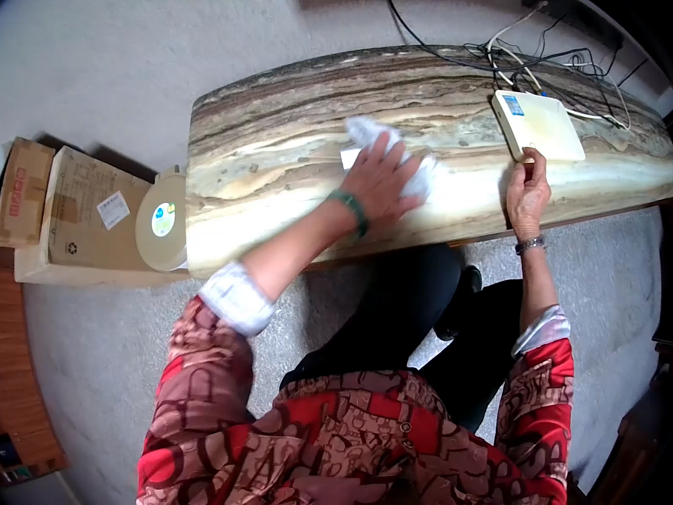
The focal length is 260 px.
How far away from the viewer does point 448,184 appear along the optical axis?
0.350 meters

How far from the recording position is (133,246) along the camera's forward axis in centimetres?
56.8

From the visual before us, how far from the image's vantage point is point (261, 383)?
806 mm

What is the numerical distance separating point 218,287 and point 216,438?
0.150 meters

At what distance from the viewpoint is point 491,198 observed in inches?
13.51

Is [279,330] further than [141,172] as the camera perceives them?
Yes

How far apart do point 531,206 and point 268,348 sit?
0.822m

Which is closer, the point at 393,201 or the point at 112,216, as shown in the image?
the point at 393,201

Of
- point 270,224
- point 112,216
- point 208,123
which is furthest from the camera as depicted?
point 112,216

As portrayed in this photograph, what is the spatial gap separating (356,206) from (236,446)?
0.263 m

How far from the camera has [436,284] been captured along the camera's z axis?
390mm

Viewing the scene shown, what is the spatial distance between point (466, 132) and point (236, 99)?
42.5 cm

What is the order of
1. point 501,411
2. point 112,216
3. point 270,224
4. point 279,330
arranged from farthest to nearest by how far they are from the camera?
point 279,330 → point 112,216 → point 270,224 → point 501,411

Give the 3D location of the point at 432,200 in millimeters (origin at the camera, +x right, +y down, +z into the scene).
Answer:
(140, -74, 351)

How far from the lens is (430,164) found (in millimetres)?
339

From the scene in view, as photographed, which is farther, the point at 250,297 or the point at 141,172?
the point at 141,172

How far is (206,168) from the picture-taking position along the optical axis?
16.03 inches

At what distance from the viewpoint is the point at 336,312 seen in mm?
812

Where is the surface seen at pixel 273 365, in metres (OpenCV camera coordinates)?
(-0.207, 0.384, 0.800)

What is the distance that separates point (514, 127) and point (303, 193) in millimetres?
368

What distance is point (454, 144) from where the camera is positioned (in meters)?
0.358

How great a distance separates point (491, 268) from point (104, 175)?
3.862ft

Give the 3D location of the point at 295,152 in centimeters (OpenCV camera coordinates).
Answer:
(-6.3, -15.9, 38.7)
